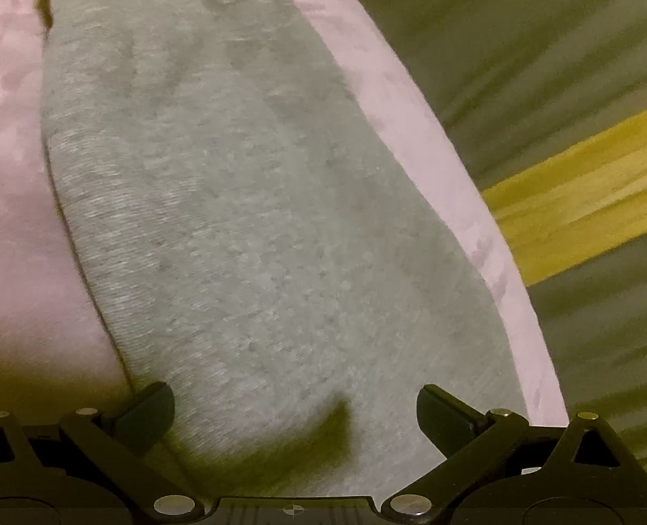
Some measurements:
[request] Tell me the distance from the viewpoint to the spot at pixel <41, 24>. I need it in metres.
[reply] I'd say 0.164 metres.
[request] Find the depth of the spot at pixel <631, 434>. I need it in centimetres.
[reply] It's 112.3 centimetres away.
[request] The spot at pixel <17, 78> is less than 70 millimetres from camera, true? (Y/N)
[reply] N
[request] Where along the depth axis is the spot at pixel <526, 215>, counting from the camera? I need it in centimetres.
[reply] The depth is 116.9 centimetres.
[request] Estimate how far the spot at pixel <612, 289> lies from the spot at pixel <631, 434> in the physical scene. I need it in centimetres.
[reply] Best guess: 63.9 centimetres.
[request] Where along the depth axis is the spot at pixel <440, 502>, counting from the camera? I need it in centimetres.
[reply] Maybe 6.0 centimetres.
